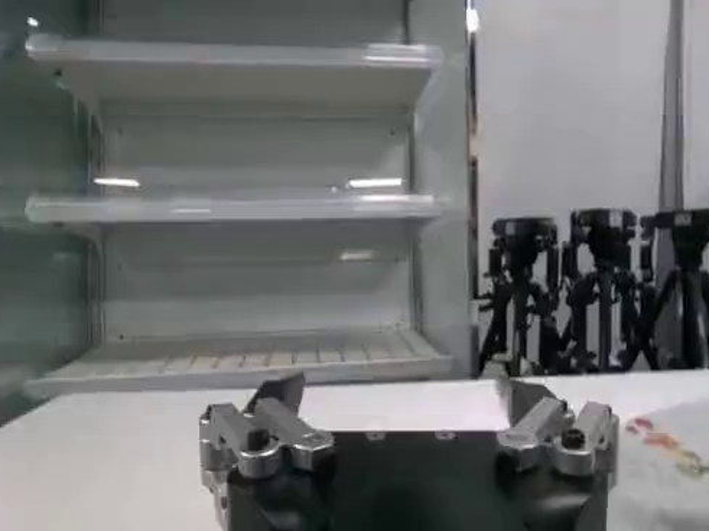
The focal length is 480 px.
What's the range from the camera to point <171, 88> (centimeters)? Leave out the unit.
128.9

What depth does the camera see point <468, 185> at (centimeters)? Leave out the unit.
99.8

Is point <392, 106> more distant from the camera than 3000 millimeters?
no

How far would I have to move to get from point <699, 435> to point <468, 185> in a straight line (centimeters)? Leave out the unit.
68.4

